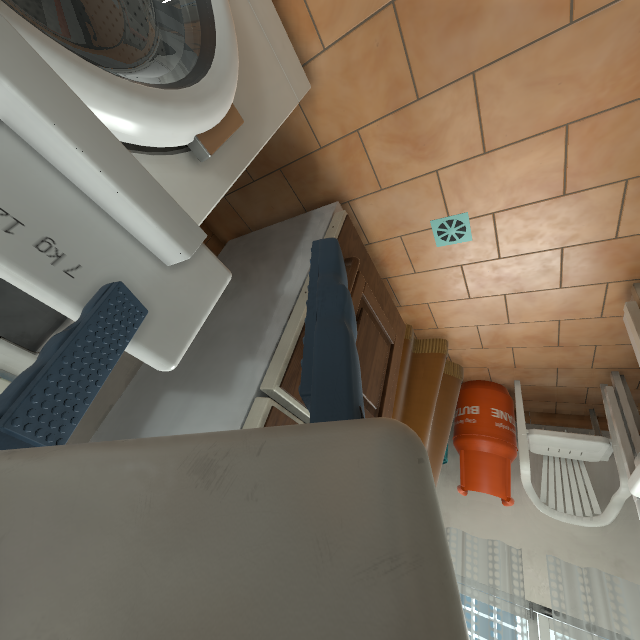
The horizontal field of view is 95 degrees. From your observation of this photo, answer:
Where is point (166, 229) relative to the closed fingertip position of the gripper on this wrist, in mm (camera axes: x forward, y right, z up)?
(42, -90, 27)

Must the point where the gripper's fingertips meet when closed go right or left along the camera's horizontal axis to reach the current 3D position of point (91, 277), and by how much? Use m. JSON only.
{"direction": "left", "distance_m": 0.127}

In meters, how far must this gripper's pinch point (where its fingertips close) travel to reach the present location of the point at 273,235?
0.97

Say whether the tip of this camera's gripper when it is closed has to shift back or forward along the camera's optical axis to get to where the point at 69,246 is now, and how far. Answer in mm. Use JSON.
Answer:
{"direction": "forward", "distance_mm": 23}

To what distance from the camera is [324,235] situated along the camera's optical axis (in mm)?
870

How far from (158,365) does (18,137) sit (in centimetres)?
13.6

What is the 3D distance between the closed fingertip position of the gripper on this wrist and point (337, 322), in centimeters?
5.4

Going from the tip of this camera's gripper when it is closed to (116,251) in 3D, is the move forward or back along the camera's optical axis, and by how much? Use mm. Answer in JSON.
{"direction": "forward", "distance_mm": 42}

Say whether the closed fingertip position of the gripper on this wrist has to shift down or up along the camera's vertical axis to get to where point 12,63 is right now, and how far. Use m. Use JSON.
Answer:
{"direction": "up", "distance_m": 0.083}

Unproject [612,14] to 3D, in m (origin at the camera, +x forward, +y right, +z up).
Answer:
(0.532, 0.530, 0.553)

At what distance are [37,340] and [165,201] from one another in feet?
1.00

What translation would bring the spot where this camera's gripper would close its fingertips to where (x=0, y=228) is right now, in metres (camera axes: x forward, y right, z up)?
(0.003, -0.147, 0.016)

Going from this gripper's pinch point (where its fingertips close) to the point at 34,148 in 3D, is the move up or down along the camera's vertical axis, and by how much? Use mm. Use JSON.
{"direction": "up", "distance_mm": 60}

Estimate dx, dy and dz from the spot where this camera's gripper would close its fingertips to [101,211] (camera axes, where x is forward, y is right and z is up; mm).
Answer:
(37, -126, 37)

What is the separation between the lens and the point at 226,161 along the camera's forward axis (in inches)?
19.26

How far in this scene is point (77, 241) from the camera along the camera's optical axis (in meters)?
0.16

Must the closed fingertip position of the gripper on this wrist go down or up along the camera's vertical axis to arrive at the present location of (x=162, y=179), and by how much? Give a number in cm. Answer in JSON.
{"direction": "up", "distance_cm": 16.2}

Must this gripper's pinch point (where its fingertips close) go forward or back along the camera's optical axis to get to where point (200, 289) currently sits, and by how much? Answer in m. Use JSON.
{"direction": "forward", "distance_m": 0.087}

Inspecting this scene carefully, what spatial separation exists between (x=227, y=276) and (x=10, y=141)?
13.4 centimetres

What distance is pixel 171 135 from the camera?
37.7cm
